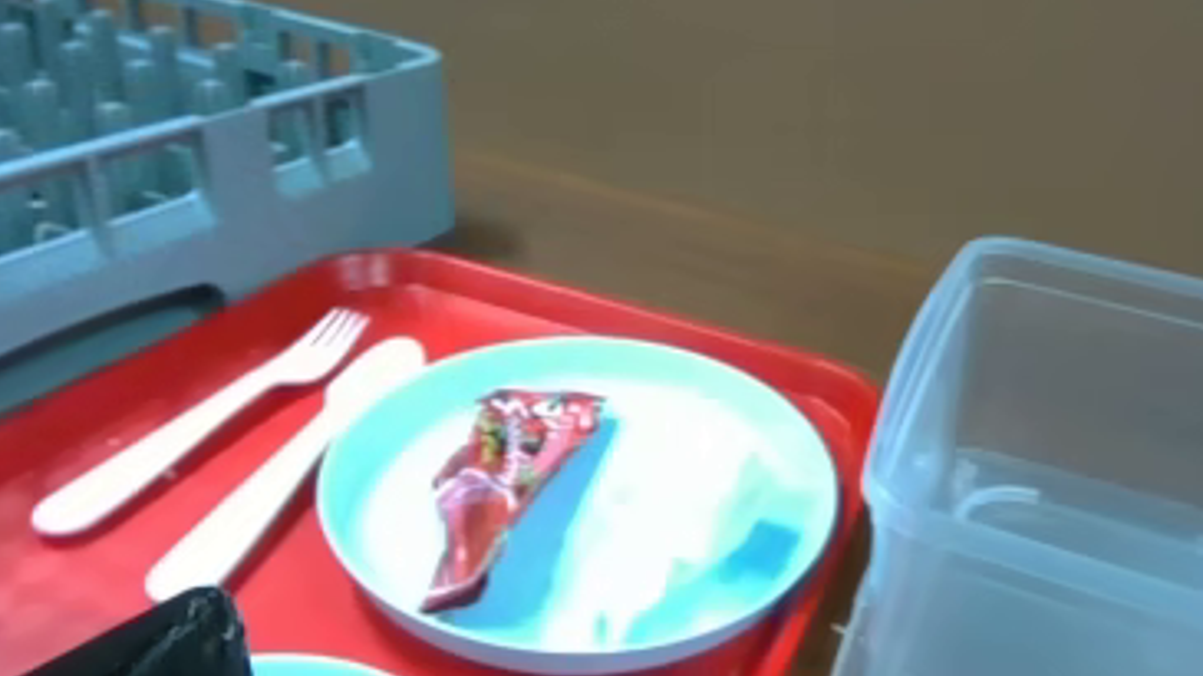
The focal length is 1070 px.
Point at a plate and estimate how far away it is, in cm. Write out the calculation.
Location: (674, 532)
Opposite edges: (318, 506), (835, 506)
Apparent size = 835 - 318 = 517 px
Physical size ≈ 17.9 cm
Depth = focal length · physical size / apparent size = 1070 · 17.9 / 517 = 37.0 cm
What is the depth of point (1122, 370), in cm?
40.5
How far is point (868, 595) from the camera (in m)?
0.288
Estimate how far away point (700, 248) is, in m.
0.624
